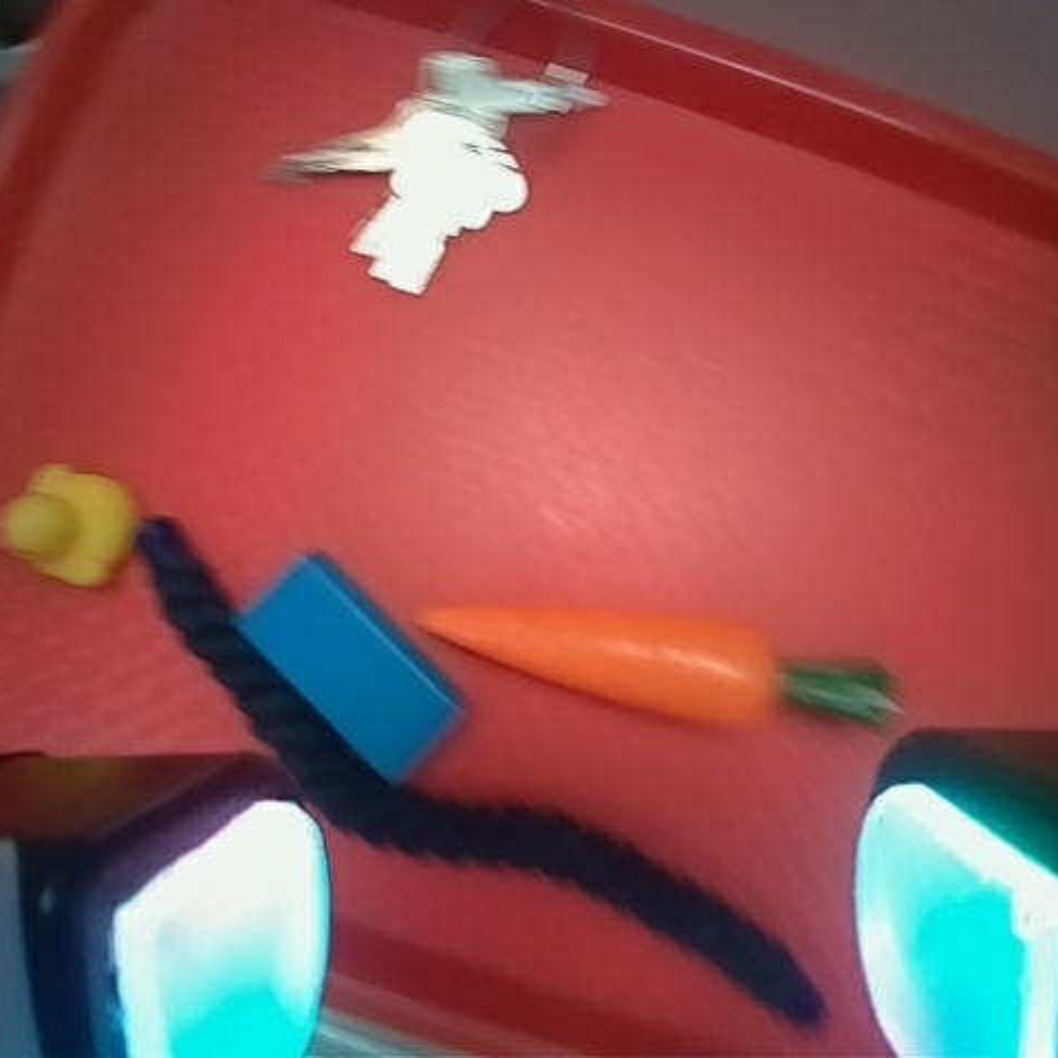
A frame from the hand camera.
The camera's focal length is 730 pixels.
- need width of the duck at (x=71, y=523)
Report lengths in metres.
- 0.032 m
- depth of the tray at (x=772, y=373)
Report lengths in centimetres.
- 22.3 cm
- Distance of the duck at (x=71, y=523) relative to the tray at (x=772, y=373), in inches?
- 8.2 in
